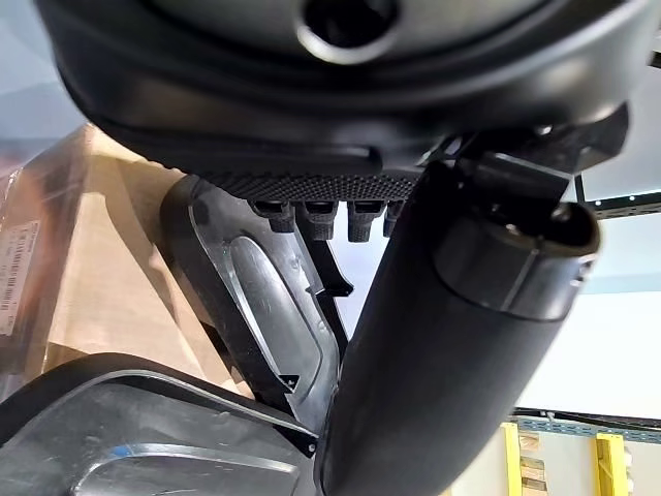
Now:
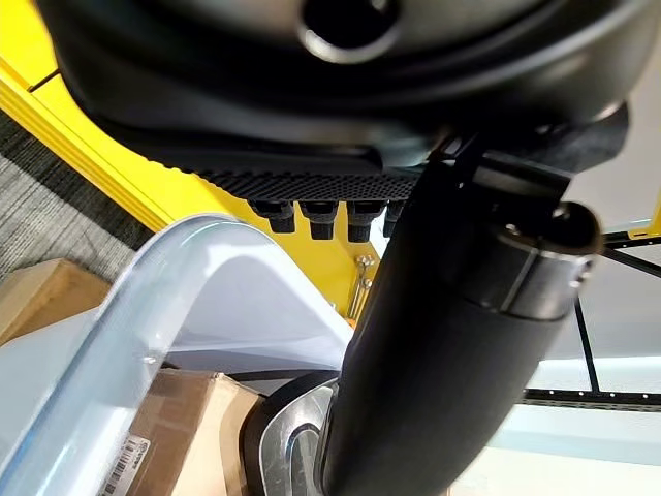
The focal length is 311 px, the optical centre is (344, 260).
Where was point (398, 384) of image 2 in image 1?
on the gripper
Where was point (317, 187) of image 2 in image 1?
on the gripper
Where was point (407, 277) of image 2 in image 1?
on the gripper
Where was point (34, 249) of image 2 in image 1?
out of view
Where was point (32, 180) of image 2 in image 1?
out of view
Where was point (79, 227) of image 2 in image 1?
out of view
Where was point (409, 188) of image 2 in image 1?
on the gripper
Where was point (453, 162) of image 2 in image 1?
on the gripper
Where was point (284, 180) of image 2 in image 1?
on the gripper
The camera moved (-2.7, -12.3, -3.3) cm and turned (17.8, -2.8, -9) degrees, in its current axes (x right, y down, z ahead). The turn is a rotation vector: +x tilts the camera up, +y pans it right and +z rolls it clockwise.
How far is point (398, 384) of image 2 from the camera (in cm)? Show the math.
In image 1: it moves with the camera, so can't triangulate
Estimated depth ≈ 6.3 cm
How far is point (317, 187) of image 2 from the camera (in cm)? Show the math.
In image 1: it moves with the camera, so can't triangulate
Estimated depth ≈ 8.0 cm
